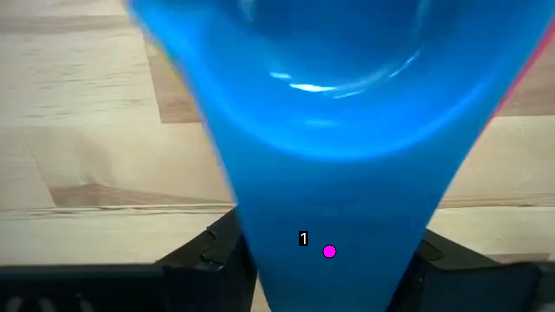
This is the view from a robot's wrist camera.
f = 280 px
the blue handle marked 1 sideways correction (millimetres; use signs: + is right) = 1
